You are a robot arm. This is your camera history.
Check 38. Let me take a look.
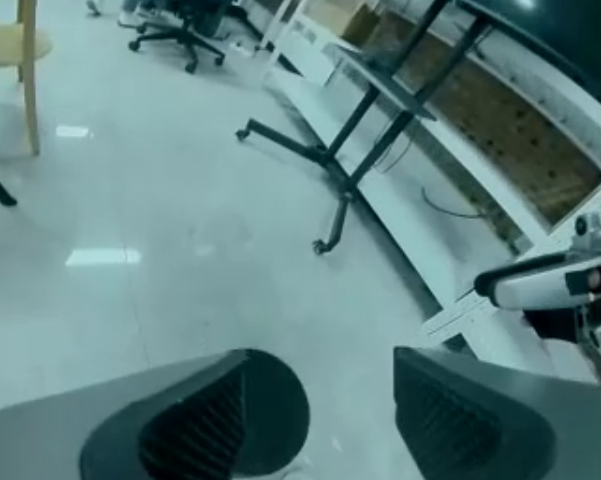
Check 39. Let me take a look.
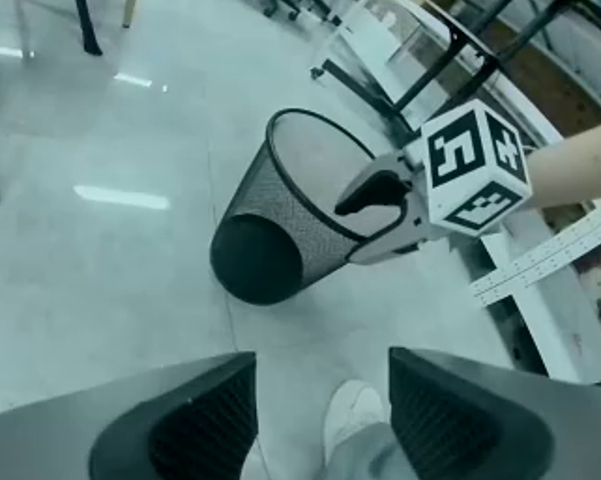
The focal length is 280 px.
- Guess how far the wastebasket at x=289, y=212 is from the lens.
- 31.1 cm
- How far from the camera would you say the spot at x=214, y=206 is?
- 55.8 cm
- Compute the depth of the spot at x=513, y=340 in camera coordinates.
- 101.0 cm
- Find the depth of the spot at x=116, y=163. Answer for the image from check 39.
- 47.9 cm
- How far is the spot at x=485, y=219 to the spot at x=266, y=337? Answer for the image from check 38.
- 138.1 cm
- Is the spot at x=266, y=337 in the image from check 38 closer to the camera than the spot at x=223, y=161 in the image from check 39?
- no
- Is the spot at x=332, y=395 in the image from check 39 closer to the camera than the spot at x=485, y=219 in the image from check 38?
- yes
